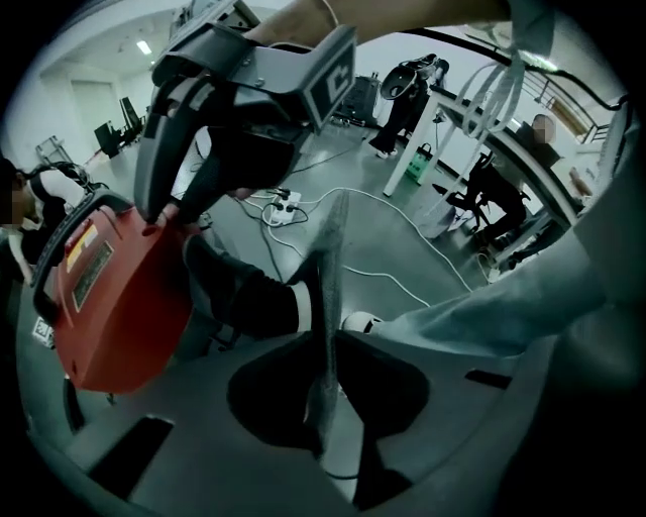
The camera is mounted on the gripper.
**From this vantage point, how far off is the white power strip?**
around 733 millimeters

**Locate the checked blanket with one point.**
This photo doesn't show any checked blanket.

**I'd like to know the distance between the surface at <404, 221> and the surface at <354, 174>.**
around 563 millimeters

